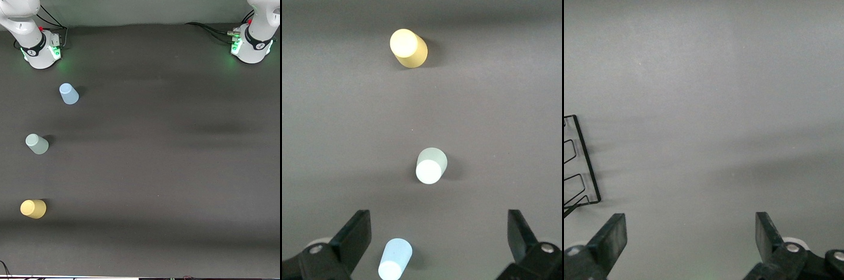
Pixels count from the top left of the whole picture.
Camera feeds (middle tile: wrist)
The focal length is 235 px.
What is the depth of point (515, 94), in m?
0.568
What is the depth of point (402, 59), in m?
0.500
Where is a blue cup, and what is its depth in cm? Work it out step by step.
Pixel: (394, 260)
Endpoints: (382, 255), (407, 264)
Size in pixels = sqrt((407 - 382)^2 + (264 - 255)^2) = 27 px
True size: about 7.0 cm
Distance = focal length * true size / size in pixels = 235 * 7.0 / 27 = 60.9 cm
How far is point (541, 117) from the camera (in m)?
0.575
